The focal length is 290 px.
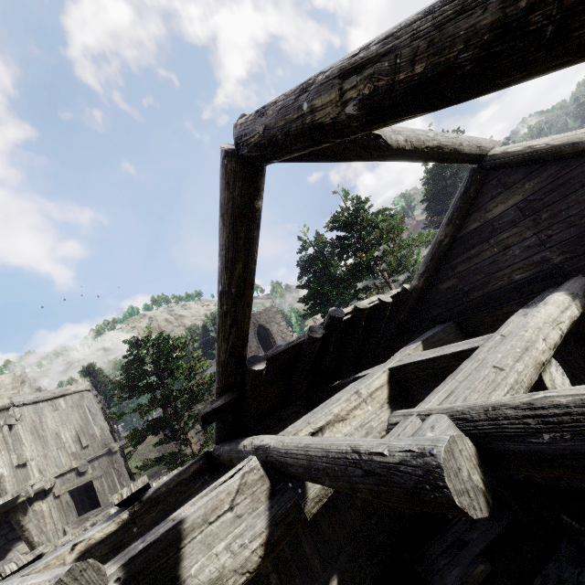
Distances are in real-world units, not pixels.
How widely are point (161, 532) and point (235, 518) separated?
68 centimetres

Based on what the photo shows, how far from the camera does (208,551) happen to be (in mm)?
2705

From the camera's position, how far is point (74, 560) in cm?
393

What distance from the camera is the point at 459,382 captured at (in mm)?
2572

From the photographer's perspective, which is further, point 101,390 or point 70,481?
point 101,390

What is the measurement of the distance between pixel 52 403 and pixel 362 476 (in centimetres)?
1339

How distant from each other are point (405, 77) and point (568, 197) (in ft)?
15.9

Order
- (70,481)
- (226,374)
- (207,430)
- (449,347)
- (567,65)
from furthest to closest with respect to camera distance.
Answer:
(207,430) → (70,481) → (226,374) → (449,347) → (567,65)

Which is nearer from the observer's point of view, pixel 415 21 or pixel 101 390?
pixel 415 21

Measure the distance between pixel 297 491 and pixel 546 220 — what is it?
5505mm

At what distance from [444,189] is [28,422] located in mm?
24087

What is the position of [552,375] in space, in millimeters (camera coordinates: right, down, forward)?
(2766, 880, 3111)

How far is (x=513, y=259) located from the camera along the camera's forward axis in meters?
5.21

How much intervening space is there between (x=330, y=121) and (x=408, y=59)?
559mm

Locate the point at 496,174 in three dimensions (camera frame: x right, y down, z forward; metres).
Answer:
(3.62, -2.10, 5.18)

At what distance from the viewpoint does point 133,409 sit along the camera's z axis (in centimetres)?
1366

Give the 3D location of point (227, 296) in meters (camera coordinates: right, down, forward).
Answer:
(-0.79, 0.05, 3.55)

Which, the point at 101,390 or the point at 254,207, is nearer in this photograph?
the point at 254,207

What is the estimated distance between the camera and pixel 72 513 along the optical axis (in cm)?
994

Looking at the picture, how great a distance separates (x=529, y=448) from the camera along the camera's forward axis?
1583 millimetres

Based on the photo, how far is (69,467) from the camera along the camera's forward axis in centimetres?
1034

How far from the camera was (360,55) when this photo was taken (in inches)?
61.5

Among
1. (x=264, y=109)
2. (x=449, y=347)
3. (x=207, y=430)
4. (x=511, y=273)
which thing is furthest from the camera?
(x=207, y=430)
